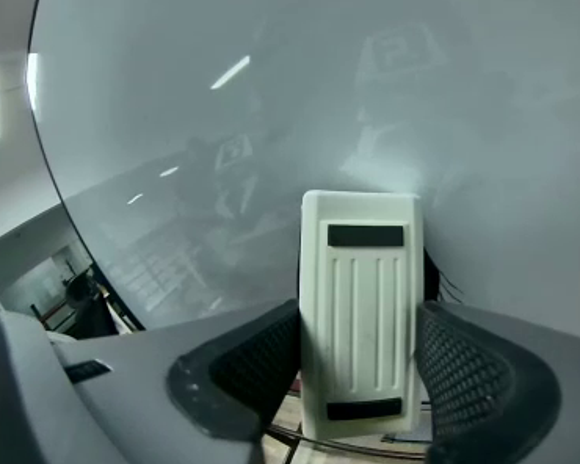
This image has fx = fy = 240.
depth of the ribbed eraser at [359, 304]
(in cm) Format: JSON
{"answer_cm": 9.7}
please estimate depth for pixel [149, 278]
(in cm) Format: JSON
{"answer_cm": 37.9}
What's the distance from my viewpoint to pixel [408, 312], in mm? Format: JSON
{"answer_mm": 93}
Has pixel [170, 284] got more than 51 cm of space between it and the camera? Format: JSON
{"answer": false}
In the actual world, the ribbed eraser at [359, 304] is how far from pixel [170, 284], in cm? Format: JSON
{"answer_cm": 32.4}
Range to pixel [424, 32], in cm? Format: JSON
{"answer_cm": 6.7}
